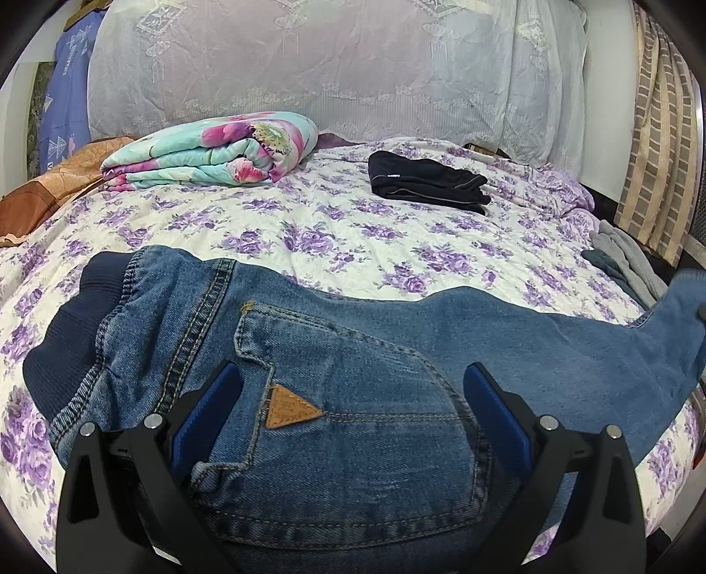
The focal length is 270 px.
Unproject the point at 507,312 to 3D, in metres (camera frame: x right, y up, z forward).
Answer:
(0.113, -0.016, 0.171)

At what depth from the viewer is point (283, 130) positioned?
1.437 feet

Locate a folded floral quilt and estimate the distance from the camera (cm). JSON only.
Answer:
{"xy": [212, 155], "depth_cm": 38.7}

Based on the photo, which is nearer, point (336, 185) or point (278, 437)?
point (278, 437)

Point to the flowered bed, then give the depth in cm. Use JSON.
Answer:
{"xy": [353, 229], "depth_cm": 31.9}

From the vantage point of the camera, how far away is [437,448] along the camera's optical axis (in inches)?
3.76

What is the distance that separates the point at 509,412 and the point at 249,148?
0.47m

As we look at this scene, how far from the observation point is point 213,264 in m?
0.14

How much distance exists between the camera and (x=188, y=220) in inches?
10.85

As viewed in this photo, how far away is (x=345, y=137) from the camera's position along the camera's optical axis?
748 millimetres

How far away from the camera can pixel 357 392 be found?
113 millimetres

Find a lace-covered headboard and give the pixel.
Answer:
[336,66]

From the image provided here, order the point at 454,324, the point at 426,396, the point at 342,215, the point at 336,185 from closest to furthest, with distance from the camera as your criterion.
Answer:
the point at 426,396
the point at 454,324
the point at 342,215
the point at 336,185

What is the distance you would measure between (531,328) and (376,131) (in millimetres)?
763

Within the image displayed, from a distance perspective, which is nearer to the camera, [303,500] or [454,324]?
[303,500]

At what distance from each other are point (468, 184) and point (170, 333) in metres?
0.58

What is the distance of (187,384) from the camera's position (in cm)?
9.5

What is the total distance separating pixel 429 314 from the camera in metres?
0.17

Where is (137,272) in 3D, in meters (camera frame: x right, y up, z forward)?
(-0.106, 0.009, 0.104)

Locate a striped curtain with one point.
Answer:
(658, 132)

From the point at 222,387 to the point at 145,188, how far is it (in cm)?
51.9
